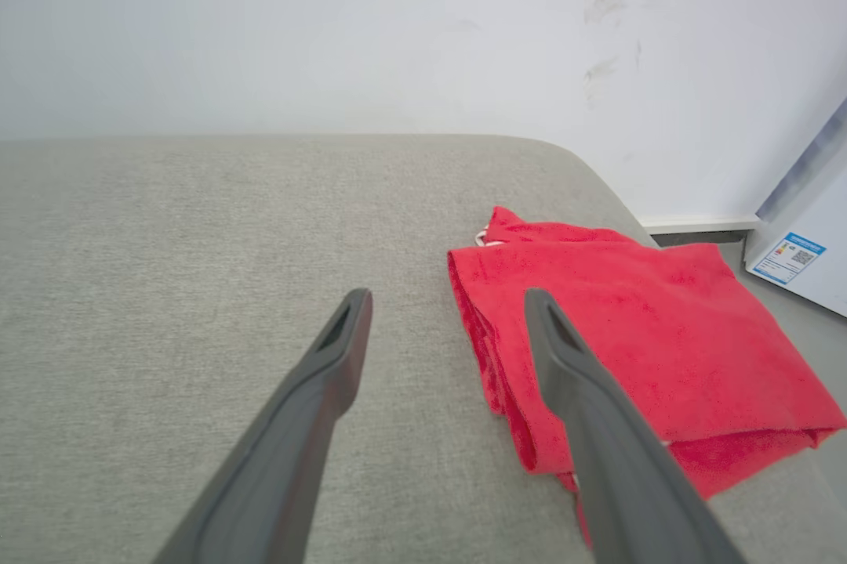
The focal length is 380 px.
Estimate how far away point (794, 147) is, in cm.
70.6
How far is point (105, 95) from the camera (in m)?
0.46
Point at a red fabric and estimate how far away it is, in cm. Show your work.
Position in the image: (694, 349)
Edges: (528, 223), (720, 491)
Apparent size = √((720 − 528)² + (491 − 223)²) = 330 px
Actual size ≈ 18.3 cm
Distance from the camera = focal length × actual size / apparent size = 380 × 18.3 / 330 = 21.1 cm
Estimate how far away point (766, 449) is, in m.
0.19
